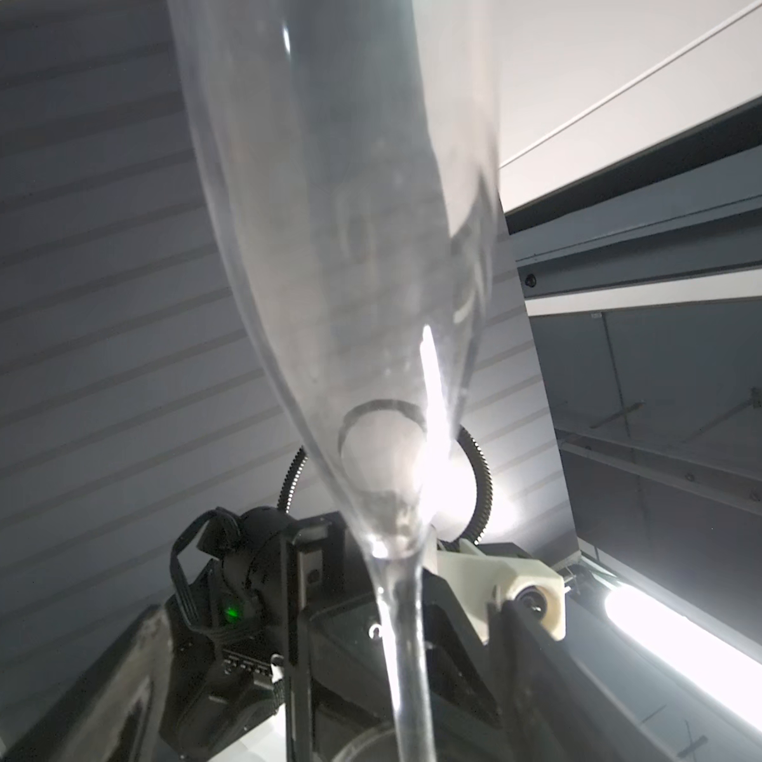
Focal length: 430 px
Seen from the wrist camera, the stem at (395, 575) sits off the gripper axis vertically, at 1.2 cm up.
The left-right offset of the stem at (395, 575) with respect to the end effector is 1.5 cm right.
The range from the camera to the stem at (395, 575) is 9.2 cm.
